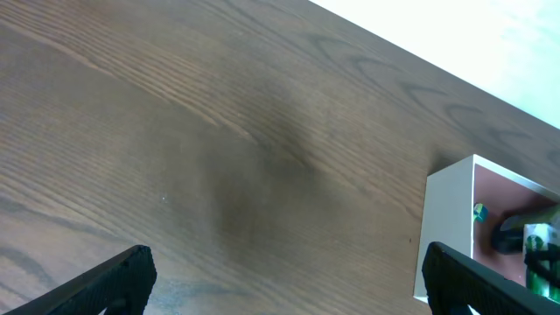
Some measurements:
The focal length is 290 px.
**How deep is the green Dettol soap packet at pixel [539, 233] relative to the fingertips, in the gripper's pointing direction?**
About 7.5 in.

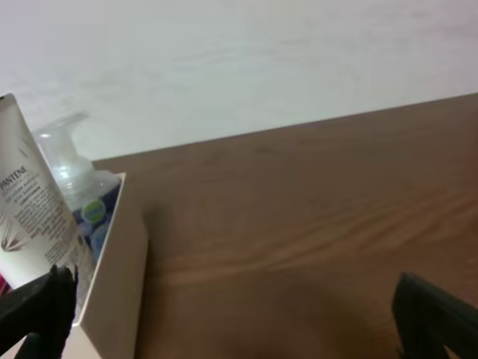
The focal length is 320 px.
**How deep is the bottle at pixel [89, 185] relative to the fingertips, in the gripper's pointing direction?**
About 7.8 in.

